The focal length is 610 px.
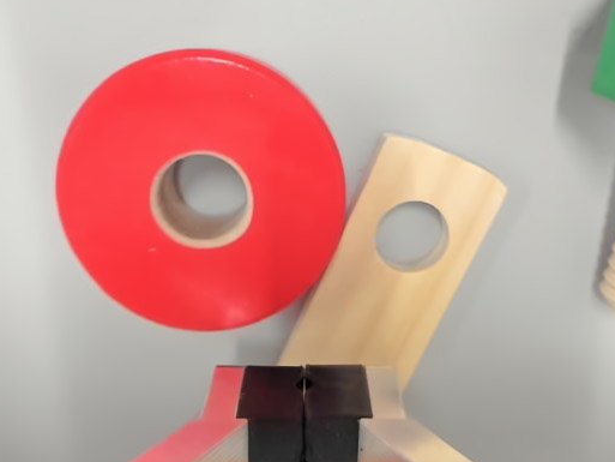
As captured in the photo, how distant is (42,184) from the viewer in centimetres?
11.4

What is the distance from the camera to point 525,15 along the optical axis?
0.349ft

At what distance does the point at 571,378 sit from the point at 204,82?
0.317 ft

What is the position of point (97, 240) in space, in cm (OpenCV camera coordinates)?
(-3.4, 0.2, 10.1)

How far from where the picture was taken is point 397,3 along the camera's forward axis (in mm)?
106

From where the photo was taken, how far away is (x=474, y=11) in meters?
0.106

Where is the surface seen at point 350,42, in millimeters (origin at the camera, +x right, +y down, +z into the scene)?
(8, -33, 108)

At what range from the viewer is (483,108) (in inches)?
4.38

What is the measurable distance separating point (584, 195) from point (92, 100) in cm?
9.0

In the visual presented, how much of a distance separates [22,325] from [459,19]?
0.101m

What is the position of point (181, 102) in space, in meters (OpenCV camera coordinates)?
(-0.020, -0.020, 0.095)

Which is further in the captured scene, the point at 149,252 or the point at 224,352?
the point at 224,352

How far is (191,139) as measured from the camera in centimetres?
9.7

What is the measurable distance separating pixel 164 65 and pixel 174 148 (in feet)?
0.042

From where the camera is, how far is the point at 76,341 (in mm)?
123

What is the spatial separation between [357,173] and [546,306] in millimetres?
48

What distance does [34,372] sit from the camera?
125 mm

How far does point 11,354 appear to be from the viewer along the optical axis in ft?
0.407
